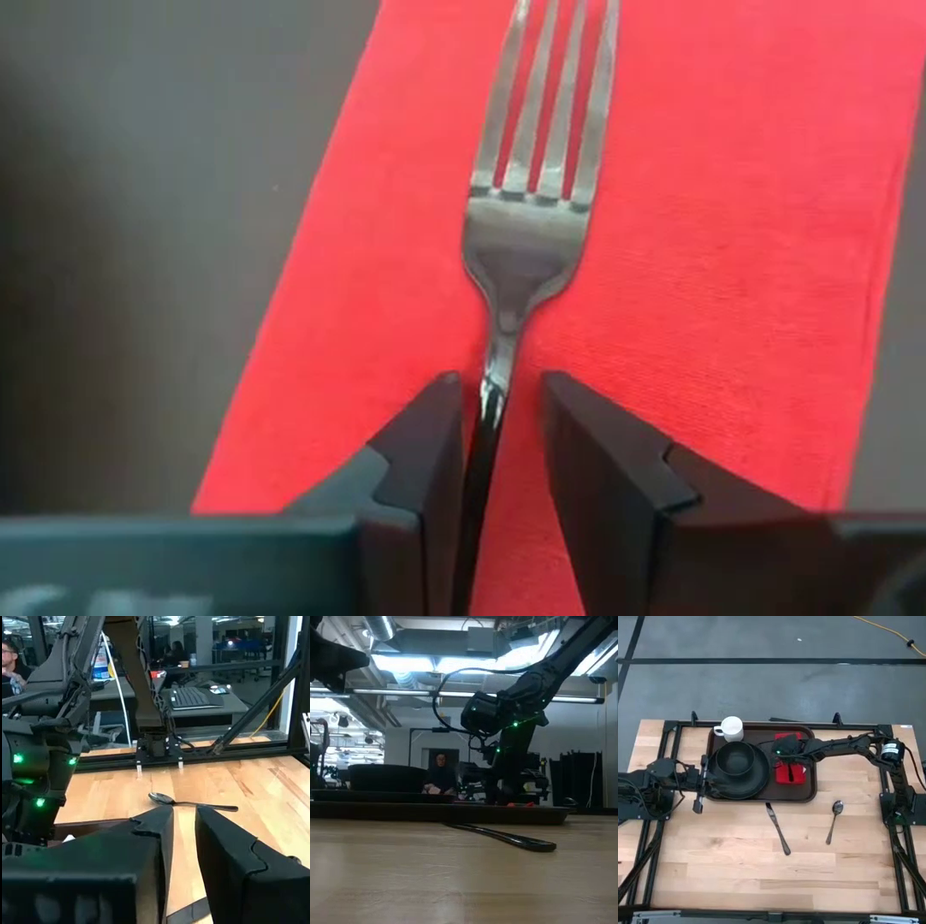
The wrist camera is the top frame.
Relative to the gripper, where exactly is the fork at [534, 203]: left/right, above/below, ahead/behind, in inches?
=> 0.2 inches right, 1.4 inches up, 0.7 inches forward
